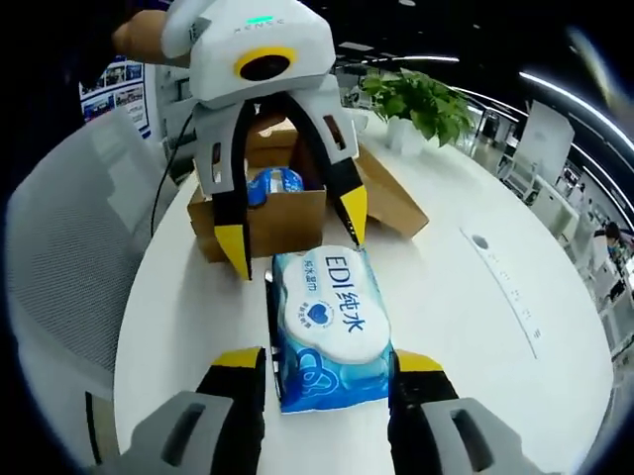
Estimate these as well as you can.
What distance is the brown cardboard shoe box at pixel (287, 223) from the camera at? Use a full sentence. The brown cardboard shoe box at pixel (287, 223) has a depth from the camera of 0.230 m.
Is the distance from the camera to the point at (311, 341) smaller than the distance from the camera to the point at (278, 245)? yes
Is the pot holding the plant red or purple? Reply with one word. White
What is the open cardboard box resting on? The open cardboard box is resting on the white table.
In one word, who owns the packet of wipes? Unknown
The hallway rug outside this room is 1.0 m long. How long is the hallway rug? 1.0 m long
The white round table at pixel (466, 327) or the potted green plant at pixel (416, 99): which one is nearer the camera? Use a full sentence. Of the white round table at pixel (466, 327) and the potted green plant at pixel (416, 99), the lower depth value goes to the white round table.
Any idea how far the brown cardboard shoe box at pixel (287, 223) is from the white round table at pixel (466, 327)? Use a full sentence. In the real scene, the brown cardboard shoe box at pixel (287, 223) and the white round table at pixel (466, 327) are separated by 0.254 m, point to point.
